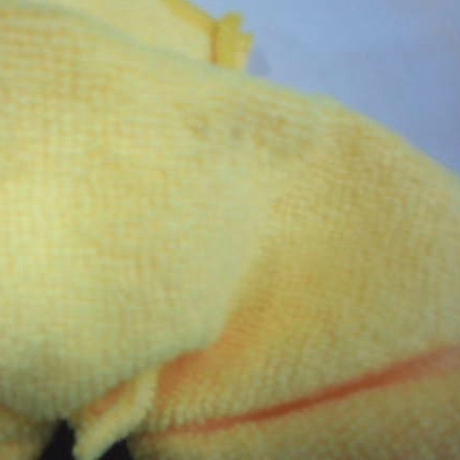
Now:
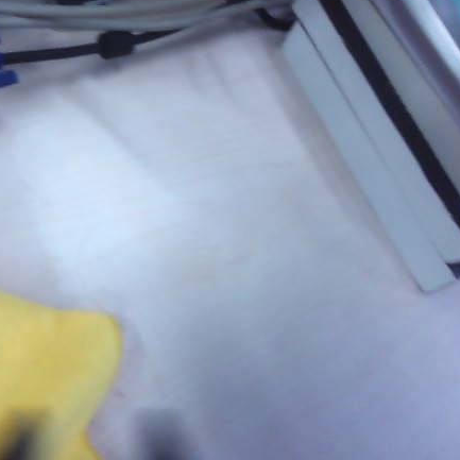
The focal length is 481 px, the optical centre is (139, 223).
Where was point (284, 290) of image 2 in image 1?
out of view
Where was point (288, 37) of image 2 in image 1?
out of view
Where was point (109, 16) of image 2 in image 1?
out of view
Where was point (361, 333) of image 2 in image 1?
out of view
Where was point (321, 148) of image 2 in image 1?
out of view
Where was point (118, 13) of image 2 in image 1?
out of view
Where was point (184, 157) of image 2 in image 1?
out of view
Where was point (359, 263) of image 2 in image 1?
out of view
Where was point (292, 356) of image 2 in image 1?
out of view
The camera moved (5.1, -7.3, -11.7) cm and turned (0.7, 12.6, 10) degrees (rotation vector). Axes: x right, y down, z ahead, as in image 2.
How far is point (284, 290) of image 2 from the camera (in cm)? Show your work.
Match in image 1: out of view, so can't triangulate
Depth: about 30.0 cm
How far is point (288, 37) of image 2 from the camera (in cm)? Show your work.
Match in image 1: out of view, so can't triangulate
Depth: about 35.6 cm
